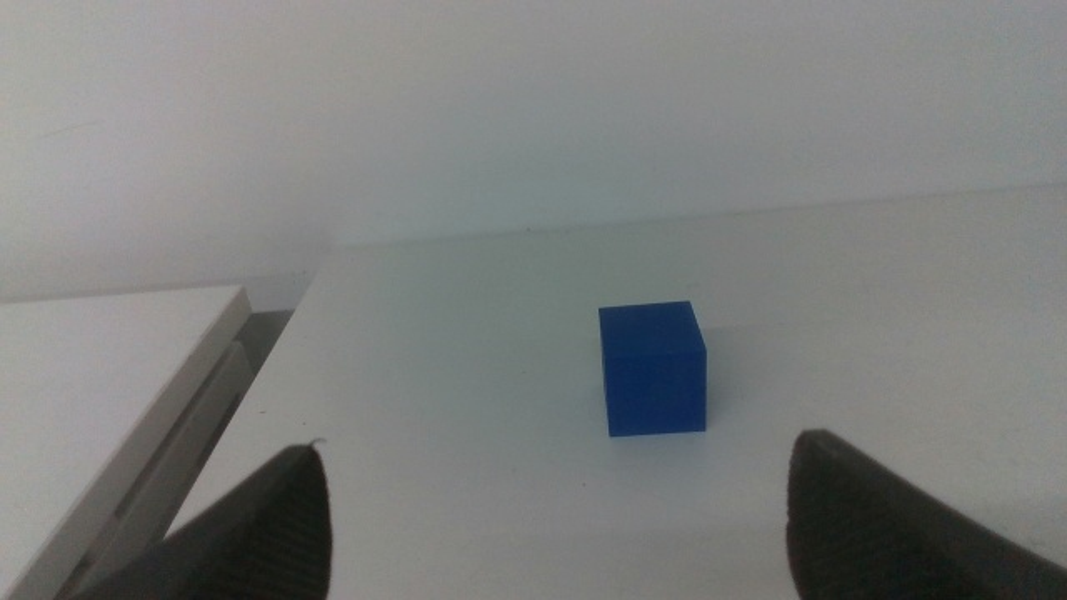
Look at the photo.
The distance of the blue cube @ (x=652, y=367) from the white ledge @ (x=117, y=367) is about 377 millimetres.
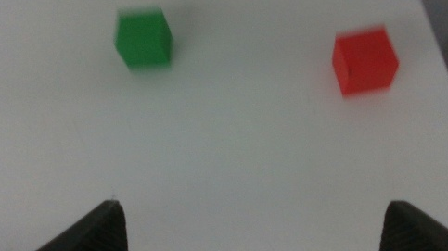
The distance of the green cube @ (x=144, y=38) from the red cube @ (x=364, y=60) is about 245 millimetres.
